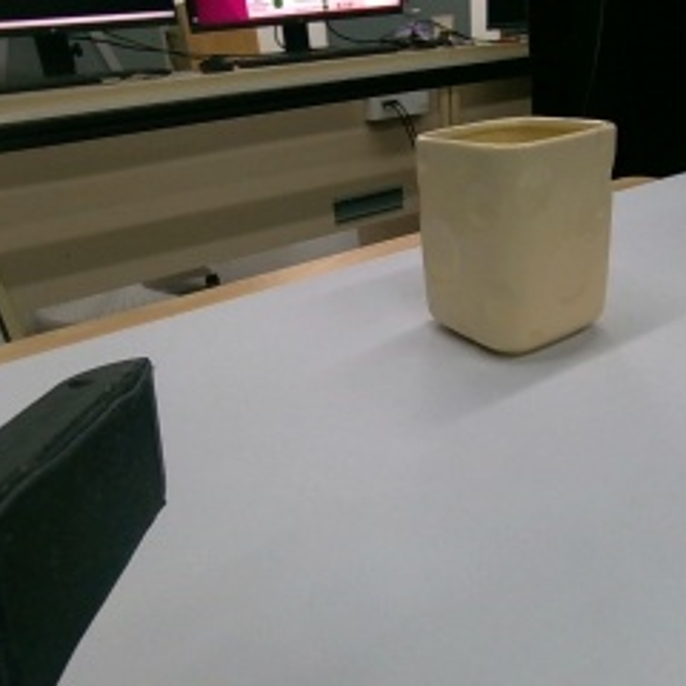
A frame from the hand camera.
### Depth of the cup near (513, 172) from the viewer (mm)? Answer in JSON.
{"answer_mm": 281}

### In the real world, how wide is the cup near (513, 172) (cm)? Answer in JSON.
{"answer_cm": 9.9}

